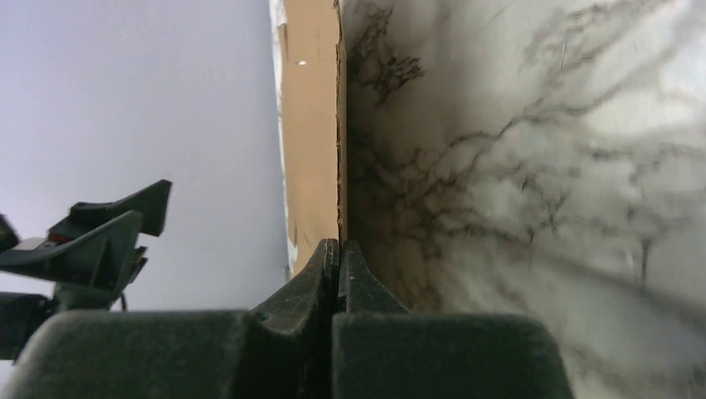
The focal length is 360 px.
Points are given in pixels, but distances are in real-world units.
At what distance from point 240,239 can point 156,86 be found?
34.4cm

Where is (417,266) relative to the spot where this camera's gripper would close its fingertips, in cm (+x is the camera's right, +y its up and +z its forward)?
(4.5, -2.2, 8.0)

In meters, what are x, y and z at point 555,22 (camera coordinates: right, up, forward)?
(0.067, 0.060, 0.119)

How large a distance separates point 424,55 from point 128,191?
69.5 centimetres

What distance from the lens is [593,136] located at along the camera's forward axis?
111 millimetres

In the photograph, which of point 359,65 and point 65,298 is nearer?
point 359,65

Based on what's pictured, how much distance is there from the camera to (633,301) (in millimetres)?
105

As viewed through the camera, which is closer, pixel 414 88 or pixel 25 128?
pixel 414 88

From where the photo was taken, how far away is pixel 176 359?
0.031 meters

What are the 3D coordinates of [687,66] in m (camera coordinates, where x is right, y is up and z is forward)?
(0.081, 0.033, 0.087)

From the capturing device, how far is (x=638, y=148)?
0.100m

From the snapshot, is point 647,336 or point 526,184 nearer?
point 647,336

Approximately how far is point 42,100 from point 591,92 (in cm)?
81.5

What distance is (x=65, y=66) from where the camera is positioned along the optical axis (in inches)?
24.47

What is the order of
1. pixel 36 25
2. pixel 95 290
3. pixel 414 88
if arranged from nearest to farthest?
pixel 414 88 → pixel 95 290 → pixel 36 25

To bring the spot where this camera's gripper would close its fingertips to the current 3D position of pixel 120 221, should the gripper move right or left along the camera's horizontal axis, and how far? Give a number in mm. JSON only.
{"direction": "left", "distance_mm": 214}

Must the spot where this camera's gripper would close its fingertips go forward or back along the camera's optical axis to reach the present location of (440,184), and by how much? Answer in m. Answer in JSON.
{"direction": "forward", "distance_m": 0.047}

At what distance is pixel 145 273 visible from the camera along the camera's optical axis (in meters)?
0.742

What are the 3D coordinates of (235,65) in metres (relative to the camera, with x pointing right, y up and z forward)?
(-0.236, 0.269, 0.707)

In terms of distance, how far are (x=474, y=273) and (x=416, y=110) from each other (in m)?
0.097

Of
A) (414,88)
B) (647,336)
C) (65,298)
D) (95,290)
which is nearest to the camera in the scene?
(647,336)

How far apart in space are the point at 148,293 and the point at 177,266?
8.1 cm

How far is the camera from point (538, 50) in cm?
12.7

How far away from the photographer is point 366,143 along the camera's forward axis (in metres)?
0.288

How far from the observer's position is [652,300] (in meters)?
0.100

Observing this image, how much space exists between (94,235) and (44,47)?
494 mm

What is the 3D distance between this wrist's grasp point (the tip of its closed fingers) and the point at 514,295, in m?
0.075
